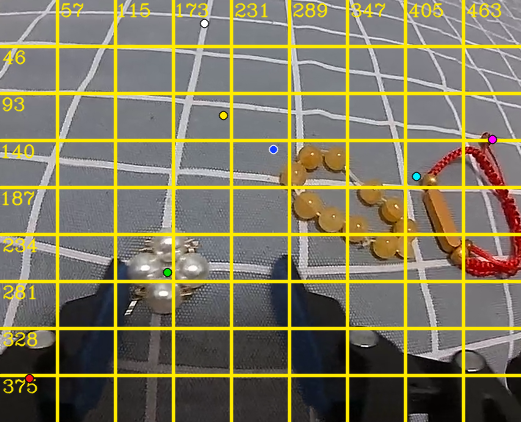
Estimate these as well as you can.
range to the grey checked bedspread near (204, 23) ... 190 millimeters.
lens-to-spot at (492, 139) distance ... 190 millimeters.
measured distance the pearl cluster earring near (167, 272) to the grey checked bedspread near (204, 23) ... 146 millimeters.
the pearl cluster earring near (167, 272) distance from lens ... 113 millimeters.
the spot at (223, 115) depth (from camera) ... 157 millimeters.
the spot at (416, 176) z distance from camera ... 162 millimeters.
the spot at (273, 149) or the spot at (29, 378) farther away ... The spot at (273, 149).
